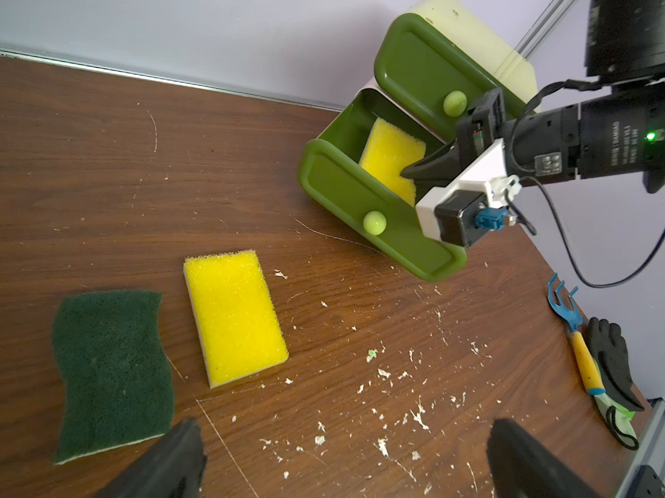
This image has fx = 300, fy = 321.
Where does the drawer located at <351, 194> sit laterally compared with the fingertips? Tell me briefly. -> Approximately 0.9 cm to the right.
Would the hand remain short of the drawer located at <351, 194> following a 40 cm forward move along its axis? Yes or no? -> No.
